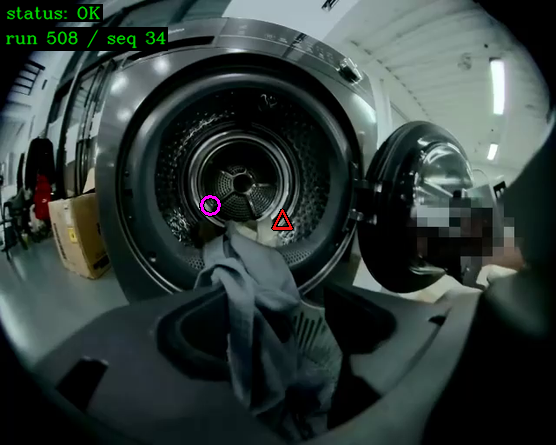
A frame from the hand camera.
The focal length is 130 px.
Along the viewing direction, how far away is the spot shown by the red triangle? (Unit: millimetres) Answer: 711 mm
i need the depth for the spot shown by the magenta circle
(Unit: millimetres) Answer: 604 mm
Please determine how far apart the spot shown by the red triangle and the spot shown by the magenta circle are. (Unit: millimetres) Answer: 381 mm
